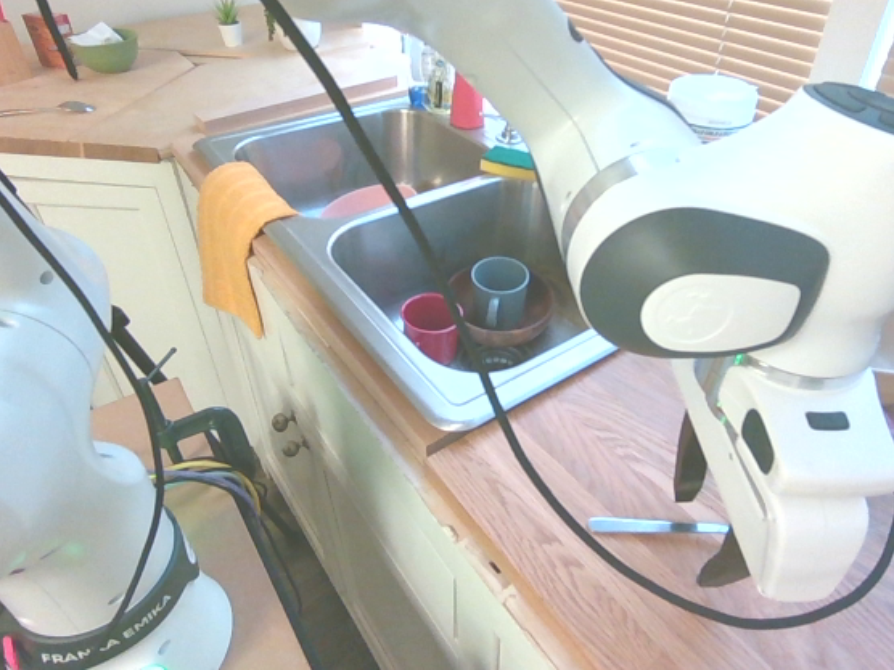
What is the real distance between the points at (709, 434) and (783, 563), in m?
0.106
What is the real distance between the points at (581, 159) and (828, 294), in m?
0.136
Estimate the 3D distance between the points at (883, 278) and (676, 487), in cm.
28.0
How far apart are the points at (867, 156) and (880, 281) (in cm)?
6.3
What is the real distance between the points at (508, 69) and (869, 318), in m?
0.218
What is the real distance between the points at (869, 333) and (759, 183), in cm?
11.0
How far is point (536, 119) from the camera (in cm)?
36.1
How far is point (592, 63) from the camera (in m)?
0.349
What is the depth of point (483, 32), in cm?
32.1
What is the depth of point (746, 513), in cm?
36.9
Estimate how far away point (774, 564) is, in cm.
33.1
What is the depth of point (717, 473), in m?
0.411
